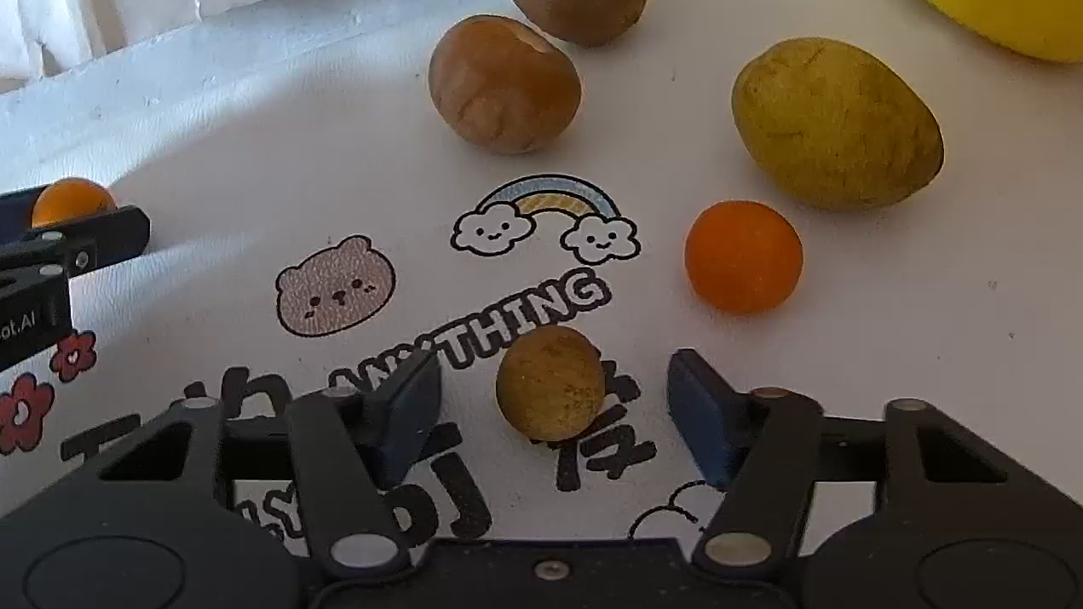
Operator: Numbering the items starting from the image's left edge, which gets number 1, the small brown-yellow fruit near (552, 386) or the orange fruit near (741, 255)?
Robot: The small brown-yellow fruit
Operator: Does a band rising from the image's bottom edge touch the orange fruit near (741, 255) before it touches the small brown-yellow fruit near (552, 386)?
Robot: No
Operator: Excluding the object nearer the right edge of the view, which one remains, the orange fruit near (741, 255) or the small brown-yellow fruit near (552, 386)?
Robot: The small brown-yellow fruit
